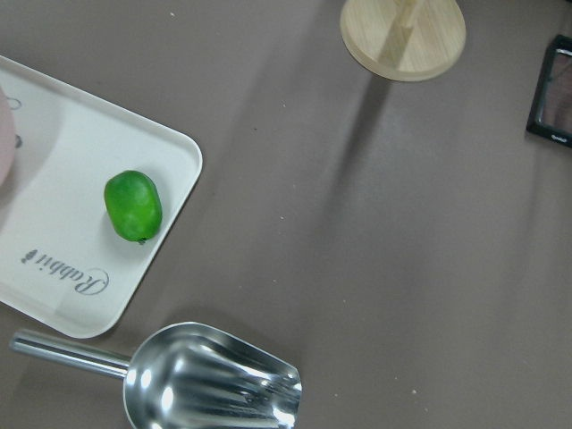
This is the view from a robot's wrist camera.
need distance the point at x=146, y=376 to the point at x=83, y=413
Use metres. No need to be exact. My estimate is 0.08m.
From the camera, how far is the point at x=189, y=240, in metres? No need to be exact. It's about 0.41m away.
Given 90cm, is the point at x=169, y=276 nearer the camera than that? yep
